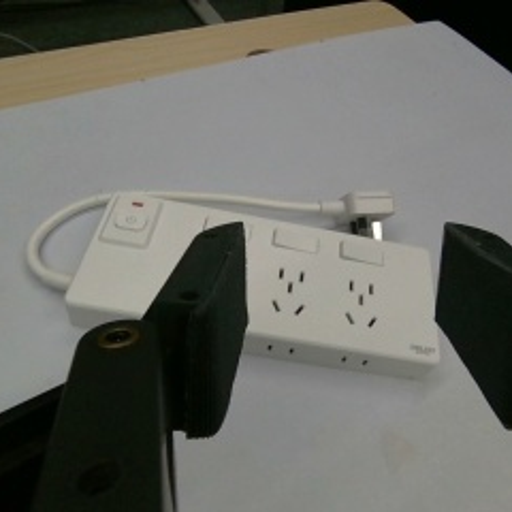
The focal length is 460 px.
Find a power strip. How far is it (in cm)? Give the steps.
Position in the image: (340, 286)
Opposite edges: (248, 353), (269, 220)
Size in the image = sqrt((269 - 248)^2 + (353 - 220)^2) = 135 px
Real size ≈ 8.6 cm
Depth = focal length * real size / size in the image = 460 * 8.6 / 135 = 29.3 cm
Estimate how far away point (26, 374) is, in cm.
24.2
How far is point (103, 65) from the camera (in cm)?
44.3
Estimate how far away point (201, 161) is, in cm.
35.6
